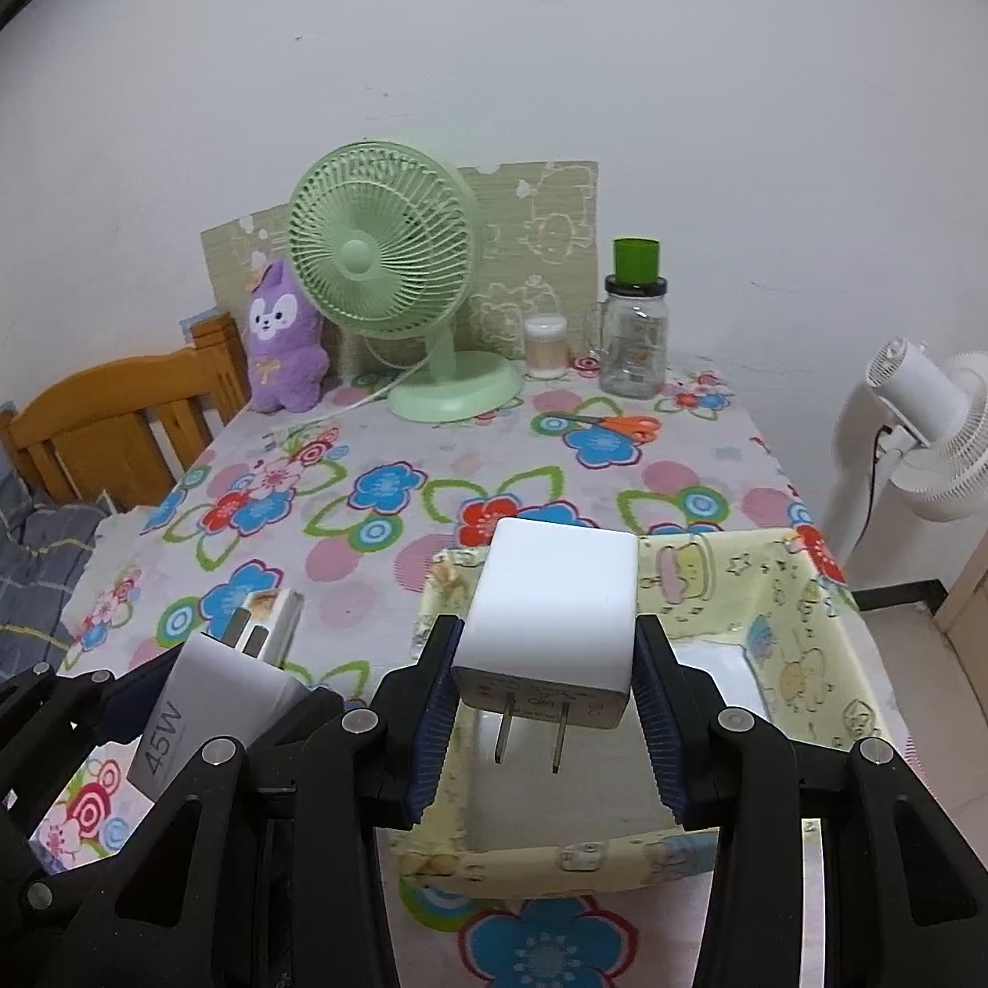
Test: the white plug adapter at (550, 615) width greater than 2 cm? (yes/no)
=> yes
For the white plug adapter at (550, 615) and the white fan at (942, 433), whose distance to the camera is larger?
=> white fan
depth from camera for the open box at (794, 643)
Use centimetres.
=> 21.7
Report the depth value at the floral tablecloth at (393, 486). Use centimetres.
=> 44.9
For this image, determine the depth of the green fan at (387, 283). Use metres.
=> 0.401
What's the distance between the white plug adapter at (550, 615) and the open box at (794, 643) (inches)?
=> 6.8
